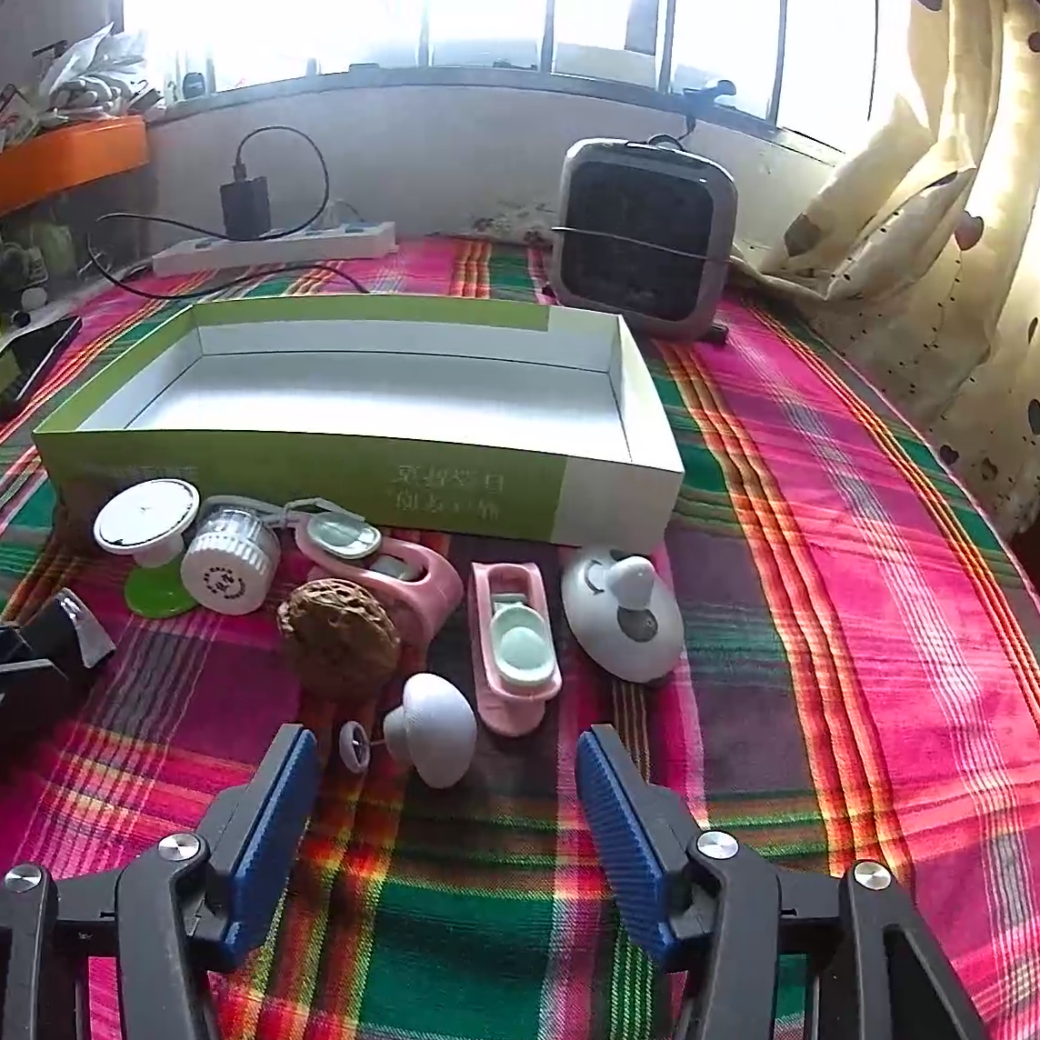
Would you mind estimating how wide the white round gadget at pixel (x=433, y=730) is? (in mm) approximately 20 millimetres
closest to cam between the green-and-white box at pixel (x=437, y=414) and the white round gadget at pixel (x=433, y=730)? the white round gadget
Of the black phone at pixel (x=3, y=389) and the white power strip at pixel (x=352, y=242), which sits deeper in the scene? the white power strip
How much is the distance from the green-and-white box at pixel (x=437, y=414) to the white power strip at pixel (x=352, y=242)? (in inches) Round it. approximately 13 inches
